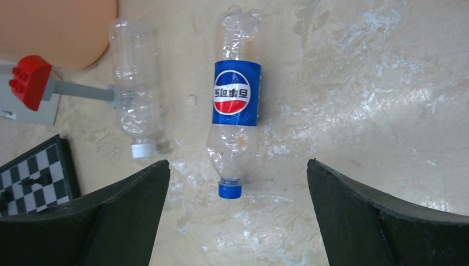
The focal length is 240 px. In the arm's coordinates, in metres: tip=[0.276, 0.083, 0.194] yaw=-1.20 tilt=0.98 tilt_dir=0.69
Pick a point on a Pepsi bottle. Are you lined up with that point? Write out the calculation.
Pepsi bottle: pixel (232, 143)
Spot straight below the gripper: (295, 168)
Error right in the image ≈ -0.062 m
Error up in the image ≈ 0.030 m
Image right, in the arm's axes = (cos(yaw), sin(yaw)) = (cos(-1.20), sin(-1.20)) = (0.362, -0.932)
Image up, in the arm's axes = (-sin(yaw), cos(yaw)) = (0.932, 0.362)
Move = error right × image right + error up × image up = -0.062 × (0.362, -0.932) + 0.030 × (0.932, 0.362) = (0.006, 0.069) m
New position = tip + move = (0.276, 0.083) + (0.006, 0.069) = (0.282, 0.152) m
Length of the move = √(0.006² + 0.069²) = 0.069 m
Lined up (within 0.02 m)? 0.069 ≥ 0.02, so no
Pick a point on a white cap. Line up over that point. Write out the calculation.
White cap: pixel (144, 149)
Spot straight below the gripper: (295, 168)
Error right in the image ≈ -0.215 m
Error up in the image ≈ 0.024 m
Image right, in the arm's axes = (cos(yaw), sin(yaw)) = (cos(-1.20), sin(-1.20)) = (0.362, -0.932)
Image up, in the arm's axes = (-sin(yaw), cos(yaw)) = (0.932, 0.362)
Move = error right × image right + error up × image up = -0.215 × (0.362, -0.932) + 0.024 × (0.932, 0.362) = (-0.055, 0.209) m
New position = tip + move = (0.276, 0.083) + (-0.055, 0.209) = (0.221, 0.292) m
Length of the move = √((-0.055)² + 0.209²) = 0.216 m
Lined up already (within 0.02 m)? 0.216 ≥ 0.02, so no
